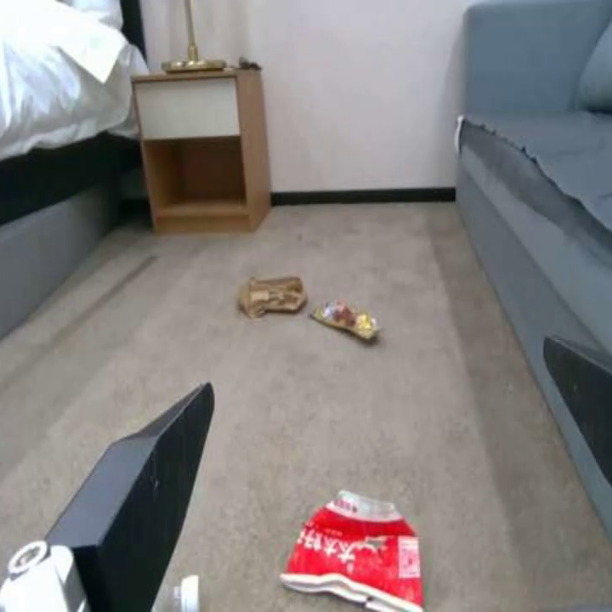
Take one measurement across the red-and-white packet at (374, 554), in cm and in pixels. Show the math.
Real size: about 15.3 cm
Opposite edges: (299, 534), (421, 568)
Size in pixels = sqrt((421 - 299)^2 + (568 - 534)^2) = 127 px
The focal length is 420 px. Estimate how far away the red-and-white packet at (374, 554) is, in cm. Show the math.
Depth = focal length * real size / size in pixels = 420 * 15.3 / 127 = 50.6 cm
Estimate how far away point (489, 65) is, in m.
1.486
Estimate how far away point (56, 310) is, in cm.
110.6
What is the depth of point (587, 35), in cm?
141.6
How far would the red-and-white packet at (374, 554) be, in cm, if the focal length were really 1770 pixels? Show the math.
Depth = focal length * real size / size in pixels = 1770 * 15.3 / 127 = 213.2 cm
